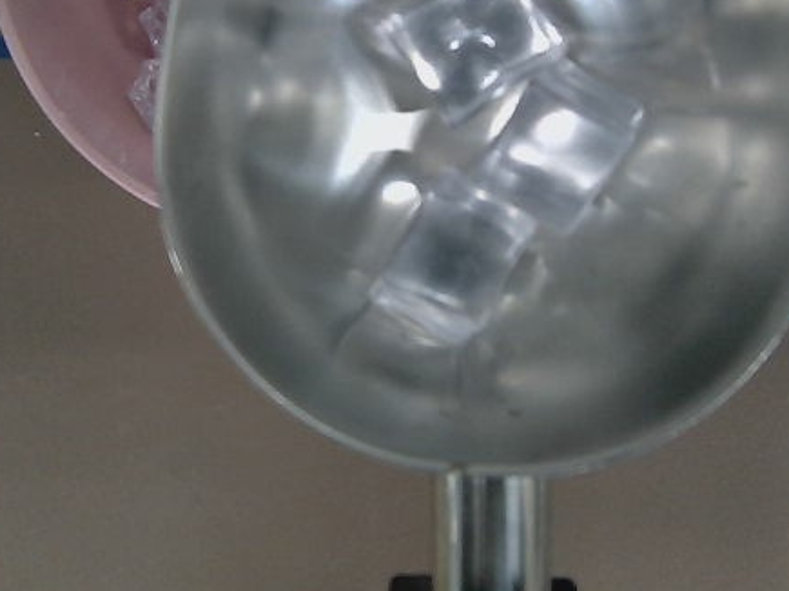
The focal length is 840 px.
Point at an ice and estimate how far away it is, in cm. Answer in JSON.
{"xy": [459, 249], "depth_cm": 14.8}
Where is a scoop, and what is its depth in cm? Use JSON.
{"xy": [496, 129], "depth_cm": 15.6}
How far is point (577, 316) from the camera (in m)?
0.143
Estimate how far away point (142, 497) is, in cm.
30.7
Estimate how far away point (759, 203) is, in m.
0.150
